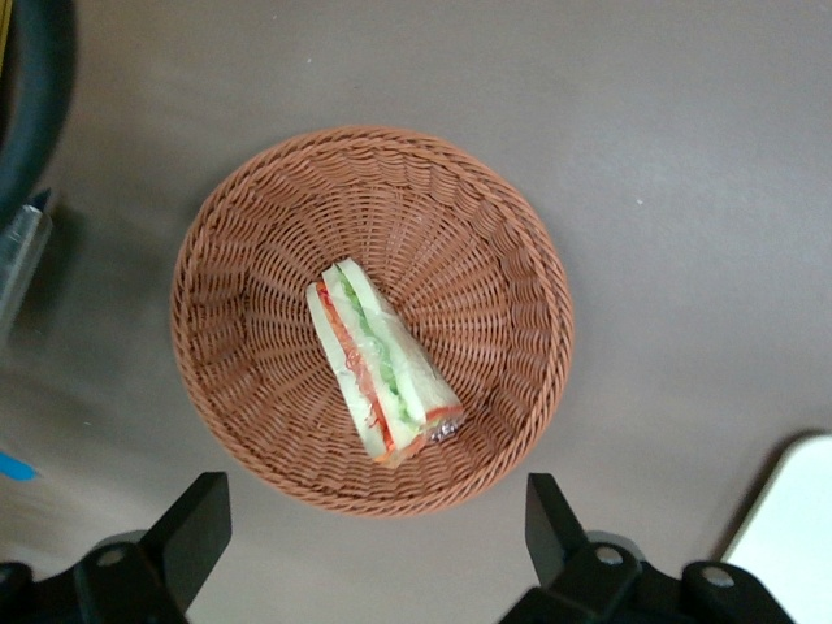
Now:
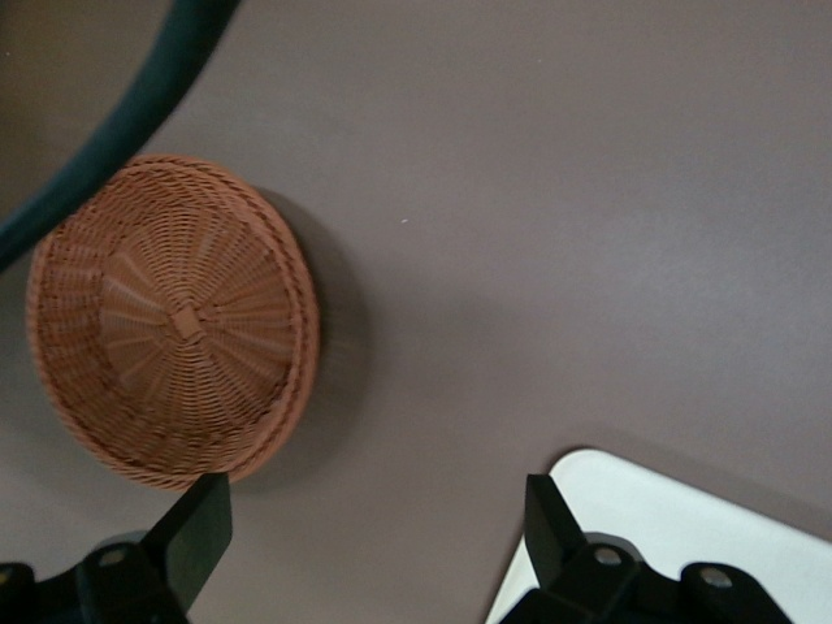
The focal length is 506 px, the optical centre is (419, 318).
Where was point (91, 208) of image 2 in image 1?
[253, 194]
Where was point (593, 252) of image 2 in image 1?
out of view
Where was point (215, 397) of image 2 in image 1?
hidden
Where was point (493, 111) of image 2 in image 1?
[761, 70]
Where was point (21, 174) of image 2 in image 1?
[114, 144]
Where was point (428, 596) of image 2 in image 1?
hidden
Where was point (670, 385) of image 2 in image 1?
out of view
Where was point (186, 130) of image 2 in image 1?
[355, 86]
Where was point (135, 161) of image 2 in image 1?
[329, 135]
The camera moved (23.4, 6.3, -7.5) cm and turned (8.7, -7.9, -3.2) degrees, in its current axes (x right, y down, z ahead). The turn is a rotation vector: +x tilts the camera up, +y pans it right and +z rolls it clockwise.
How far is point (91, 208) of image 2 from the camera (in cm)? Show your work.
Match in image 1: (253, 194)
Lens distortion: small
With the camera's turn undone = (253, 194) rotated by (-8.7, 7.9, 3.2) degrees = (335, 269)
Disparity in x = 335 - 91 = 244 px
Pixels from centre = 335 - 419 = -84 px
Depth = (focal length * move right - pixels from centre * move ahead) / disparity = (506 * 23.4 - (-84) * (-7.5)) / 244 = (11840.4 - 630) / 244 = 11210.4 / 244 = 45.9 cm
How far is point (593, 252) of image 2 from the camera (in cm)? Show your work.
Match in image 1: out of view, so can't triangulate
Estimated depth ≈ 40.2 cm
